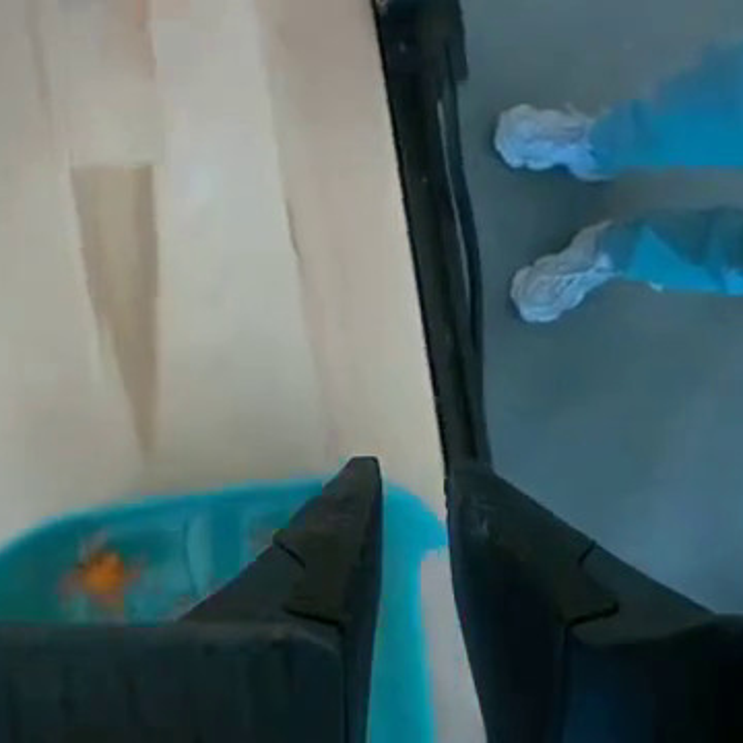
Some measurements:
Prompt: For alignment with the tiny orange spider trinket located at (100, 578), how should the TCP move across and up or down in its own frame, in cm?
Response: 10.9 left, then 10.3 down

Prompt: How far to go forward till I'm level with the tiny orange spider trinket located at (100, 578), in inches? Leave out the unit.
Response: 4.5

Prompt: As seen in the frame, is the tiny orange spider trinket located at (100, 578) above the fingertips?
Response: no

